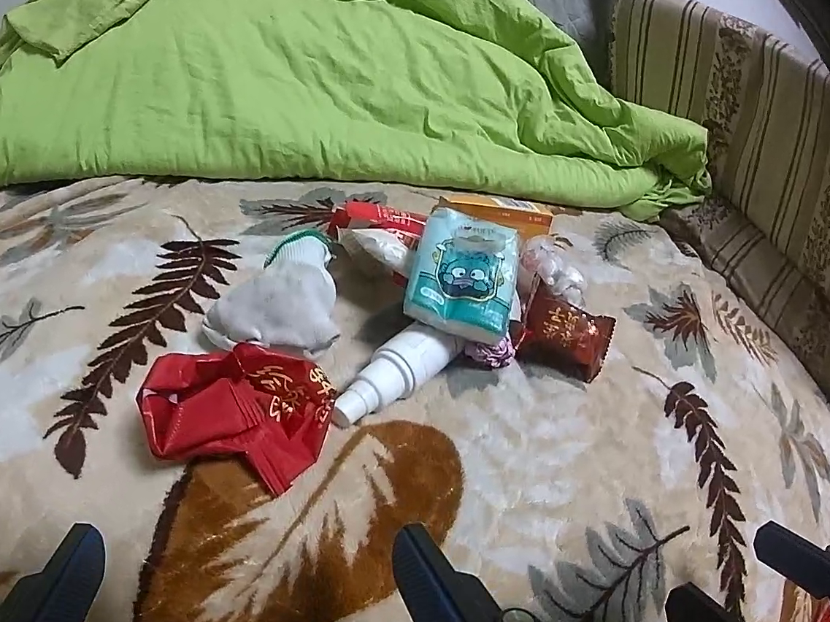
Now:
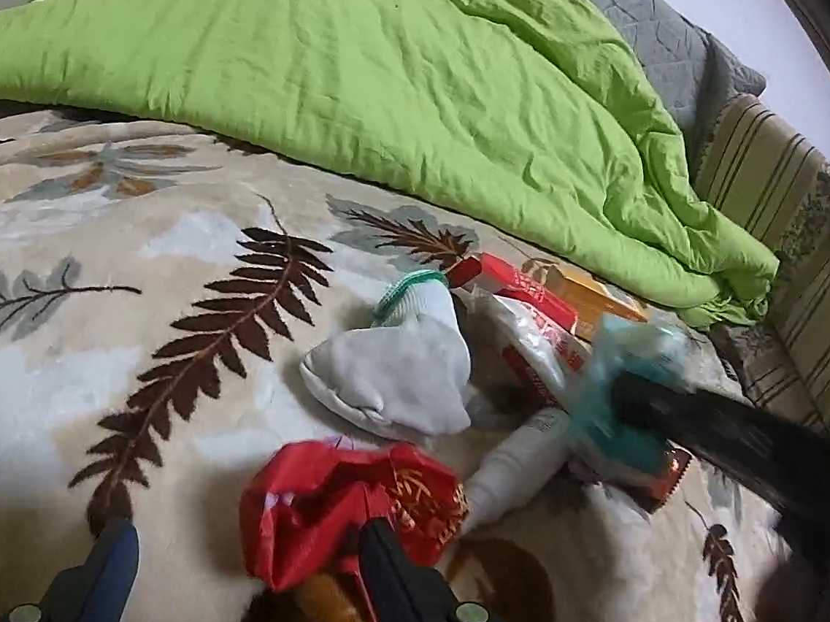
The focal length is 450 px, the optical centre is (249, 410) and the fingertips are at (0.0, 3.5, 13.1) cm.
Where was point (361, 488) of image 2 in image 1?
[225, 382]
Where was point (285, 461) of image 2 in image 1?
[157, 369]
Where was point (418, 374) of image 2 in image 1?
[281, 303]
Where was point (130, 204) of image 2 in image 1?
[73, 250]
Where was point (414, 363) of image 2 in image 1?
[276, 296]
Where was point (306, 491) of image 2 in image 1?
[180, 389]
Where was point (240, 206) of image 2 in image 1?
[159, 228]
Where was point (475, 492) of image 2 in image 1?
[358, 383]
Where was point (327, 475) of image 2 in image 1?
[192, 375]
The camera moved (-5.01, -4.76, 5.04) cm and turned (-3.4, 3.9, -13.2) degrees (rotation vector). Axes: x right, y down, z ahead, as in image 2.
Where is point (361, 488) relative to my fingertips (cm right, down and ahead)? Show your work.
Same point in image 1: (225, 382)
Lens distortion: small
Corrected for the turn = (225, 382) rotated by (3.4, -3.9, 13.2) degrees = (204, 347)
Disparity in x = 204 - 361 = -157 px
Pixels from centre = 204 - 249 = -45 px
Depth = (focal length * move right - pixels from centre * move ahead) / disparity = (450 * (-5.01) - (-45) * 5.04) / (-157) = (-2254.5 - (-226.8)) / (-157) = -2027.7 / (-157) = 12.9 cm
Right of the camera = (x - centre x) * depth / focal length = (361 - 249) * 12.9 / 450 = 3.2 cm
Down from the camera = (y - centre y) * depth / focal length = (488 - 410) * 12.9 / 450 = 2.2 cm
Offset = (right, down, depth) - fingertips = (3.2, 2.2, 12.9) - (0.0, 3.5, 13.1) = (3.2, -1.3, -0.2) cm
Would the fingertips close on that exact spot? maybe
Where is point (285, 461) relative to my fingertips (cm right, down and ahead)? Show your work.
Same point in image 1: (157, 369)
Lens distortion: small
Corrected for the turn = (157, 369) rotated by (3.4, -3.9, 13.2) degrees = (139, 317)
Disparity in x = 139 - 285 = -146 px
Pixels from centre = 139 - 249 = -110 px
Depth = (focal length * move right - pixels from centre * move ahead) / disparity = (450 * (-5.01) - (-110) * 5.04) / (-146) = (-2254.5 - (-554.4)) / (-146) = -1700.1 / (-146) = 11.6 cm
Right of the camera = (x - centre x) * depth / focal length = (285 - 249) * 11.6 / 450 = 0.9 cm
Down from the camera = (y - centre y) * depth / focal length = (461 - 410) * 11.6 / 450 = 1.3 cm
Offset = (right, down, depth) - fingertips = (0.9, 1.3, 11.6) - (0.0, 3.5, 13.1) = (0.9, -2.2, -1.5) cm
Would the fingertips close on that exact spot? no
